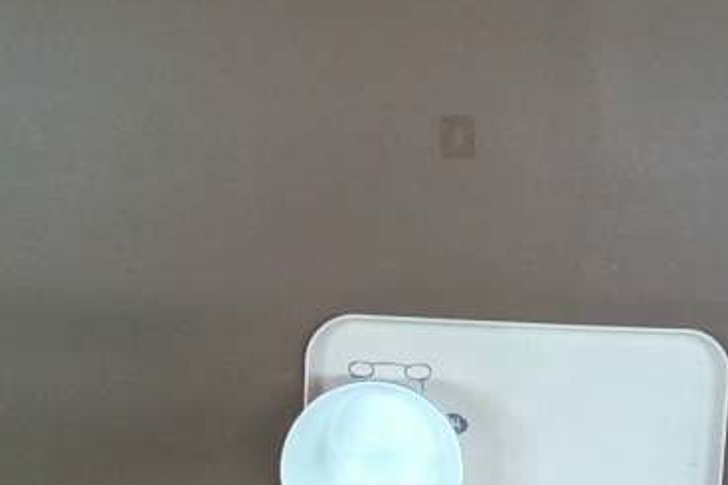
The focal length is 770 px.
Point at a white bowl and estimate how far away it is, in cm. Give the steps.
Pixel: (370, 466)
Edge pixels: (279, 471), (461, 471)
Span in pixels = 461 - 279 = 182 px
True span ≈ 12.0 cm
Depth = focal length · true span / span in pixels = 770 · 12.0 / 182 = 50.8 cm
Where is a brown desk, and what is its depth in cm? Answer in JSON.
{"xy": [459, 36], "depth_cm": 53.8}
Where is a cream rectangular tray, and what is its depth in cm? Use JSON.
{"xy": [618, 452], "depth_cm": 56.3}
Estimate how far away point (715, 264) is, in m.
0.557
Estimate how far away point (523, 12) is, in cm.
53.8
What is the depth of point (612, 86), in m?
0.544
